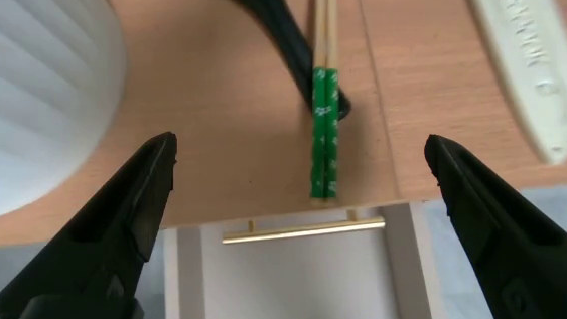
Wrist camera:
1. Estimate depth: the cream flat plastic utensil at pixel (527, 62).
approx. 19.7 centimetres
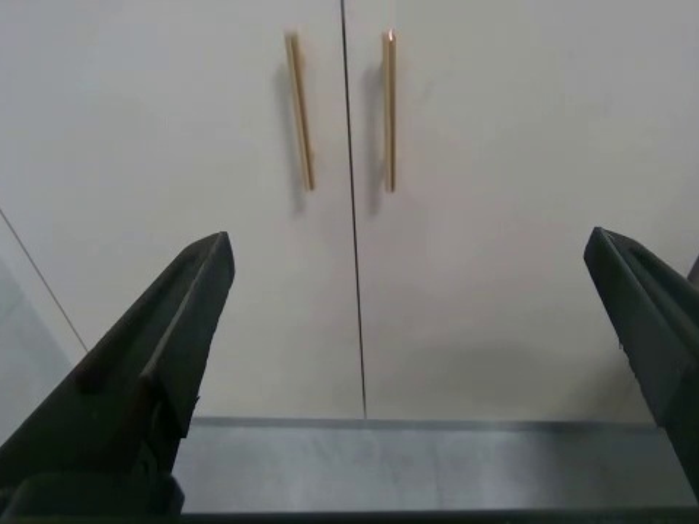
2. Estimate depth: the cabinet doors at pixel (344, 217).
approx. 52.1 centimetres
